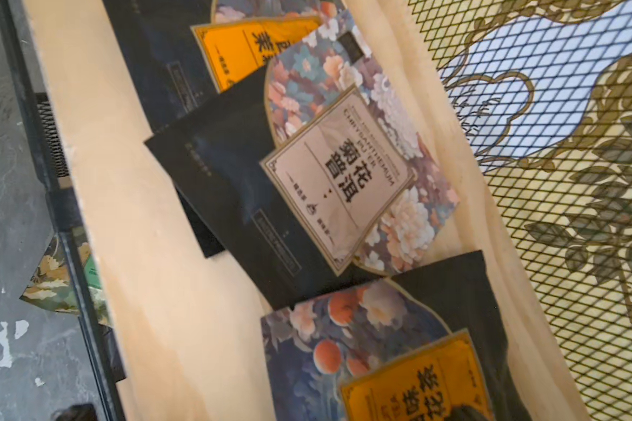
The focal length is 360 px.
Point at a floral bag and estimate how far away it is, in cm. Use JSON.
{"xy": [341, 177], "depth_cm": 11.2}
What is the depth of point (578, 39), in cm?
32.2
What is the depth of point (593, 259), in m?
0.36
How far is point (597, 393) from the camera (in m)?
0.39
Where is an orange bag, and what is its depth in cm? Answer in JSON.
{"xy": [240, 41], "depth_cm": 11.0}
